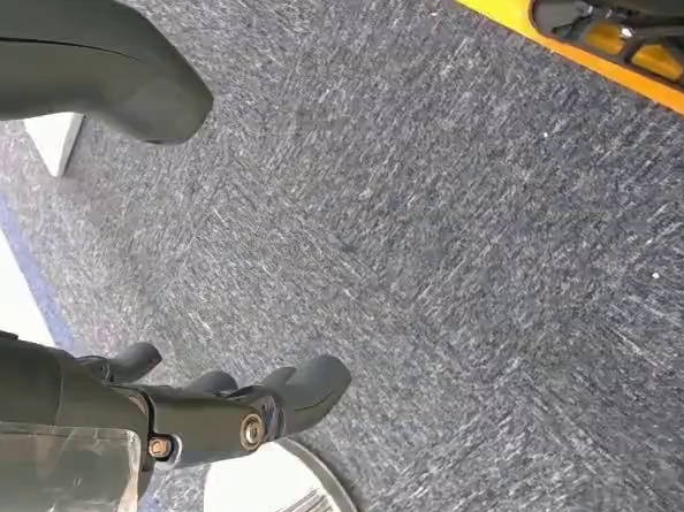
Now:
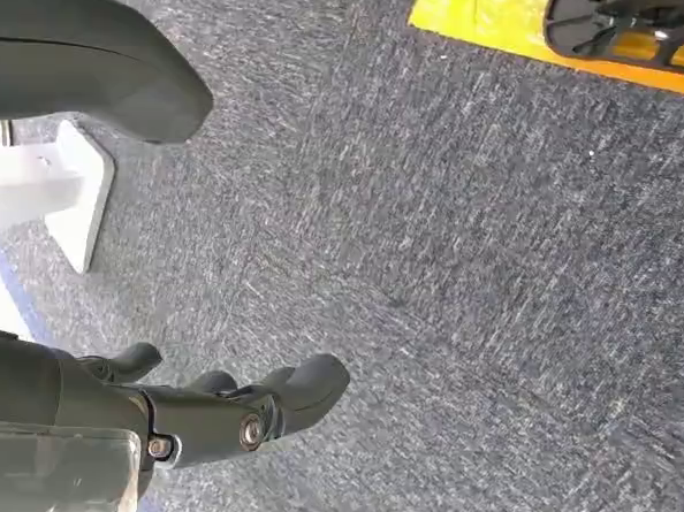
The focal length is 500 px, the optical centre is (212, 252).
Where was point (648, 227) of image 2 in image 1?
[576, 211]
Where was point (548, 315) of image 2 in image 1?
[476, 278]
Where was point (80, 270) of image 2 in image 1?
[54, 174]
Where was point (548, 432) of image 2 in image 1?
[454, 377]
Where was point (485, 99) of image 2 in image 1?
[463, 65]
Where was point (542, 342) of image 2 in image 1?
[466, 301]
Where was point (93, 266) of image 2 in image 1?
[68, 171]
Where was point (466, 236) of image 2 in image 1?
[421, 195]
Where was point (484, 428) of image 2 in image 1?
[402, 368]
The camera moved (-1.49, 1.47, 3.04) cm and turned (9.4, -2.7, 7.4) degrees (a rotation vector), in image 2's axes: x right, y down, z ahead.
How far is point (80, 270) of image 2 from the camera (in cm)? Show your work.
Same point in image 1: (54, 174)
Lens distortion: small
Corrected for the turn = (54, 174) rotated by (-9.4, 2.7, -7.4) degrees = (78, 276)
Disparity in y = 276 - 270 = 6 px, too small to triangulate
Depth by eye: about 128.9 cm
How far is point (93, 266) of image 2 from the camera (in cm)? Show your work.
Same point in image 1: (68, 171)
Lens distortion: small
Corrected for the turn = (68, 171) rotated by (-9.4, 2.7, -7.4) degrees = (91, 271)
Disparity in y = 271 - 266 = 5 px, too small to triangulate
Depth by eye: about 127.1 cm
